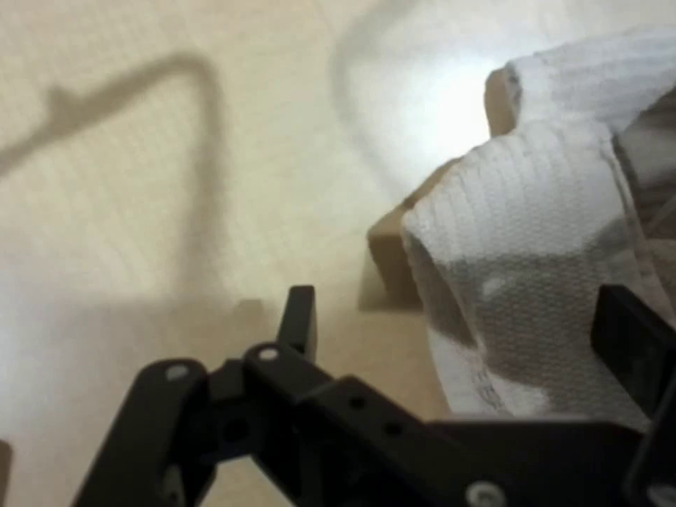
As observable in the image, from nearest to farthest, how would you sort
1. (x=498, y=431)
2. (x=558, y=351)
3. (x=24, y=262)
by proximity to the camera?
(x=498, y=431), (x=558, y=351), (x=24, y=262)

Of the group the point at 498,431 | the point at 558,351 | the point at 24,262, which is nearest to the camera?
the point at 498,431

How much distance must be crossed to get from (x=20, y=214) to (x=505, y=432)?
0.578ft

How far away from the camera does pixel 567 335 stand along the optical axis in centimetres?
16.4

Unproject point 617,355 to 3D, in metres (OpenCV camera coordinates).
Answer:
(0.080, 0.029, 0.144)

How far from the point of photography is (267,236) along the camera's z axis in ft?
0.640

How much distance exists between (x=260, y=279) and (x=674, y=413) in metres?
0.141

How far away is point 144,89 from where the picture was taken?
0.187 meters

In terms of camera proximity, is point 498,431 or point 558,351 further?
point 558,351

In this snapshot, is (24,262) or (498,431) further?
(24,262)

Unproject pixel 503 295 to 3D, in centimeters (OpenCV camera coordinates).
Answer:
(5.5, 1.4, 16.8)

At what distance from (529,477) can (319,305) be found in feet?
0.409

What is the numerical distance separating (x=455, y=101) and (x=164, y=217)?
11.8 cm

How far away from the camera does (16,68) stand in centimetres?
18.3

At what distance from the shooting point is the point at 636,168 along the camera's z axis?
200mm

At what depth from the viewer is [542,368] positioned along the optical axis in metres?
0.164

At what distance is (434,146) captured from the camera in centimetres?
19.8

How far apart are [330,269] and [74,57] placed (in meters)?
0.117

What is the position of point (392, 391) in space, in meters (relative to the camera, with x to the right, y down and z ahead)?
(0.022, 0.055, 0.204)

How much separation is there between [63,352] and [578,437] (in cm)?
17.4

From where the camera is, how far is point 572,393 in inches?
6.31

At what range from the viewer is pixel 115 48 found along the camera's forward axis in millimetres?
186

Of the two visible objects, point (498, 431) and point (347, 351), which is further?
point (347, 351)
